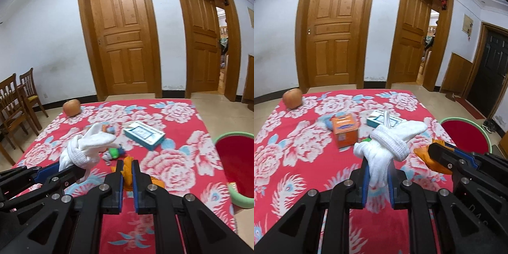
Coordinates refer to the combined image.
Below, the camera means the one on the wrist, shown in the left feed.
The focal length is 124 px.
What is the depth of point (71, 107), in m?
0.414
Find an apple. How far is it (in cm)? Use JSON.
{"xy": [71, 107], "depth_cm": 41.5}
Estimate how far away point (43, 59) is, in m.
1.454
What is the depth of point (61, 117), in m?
0.465
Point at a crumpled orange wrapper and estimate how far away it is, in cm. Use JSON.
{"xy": [128, 172], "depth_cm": 10.6}
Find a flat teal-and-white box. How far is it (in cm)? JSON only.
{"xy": [144, 134], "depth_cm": 27.2}
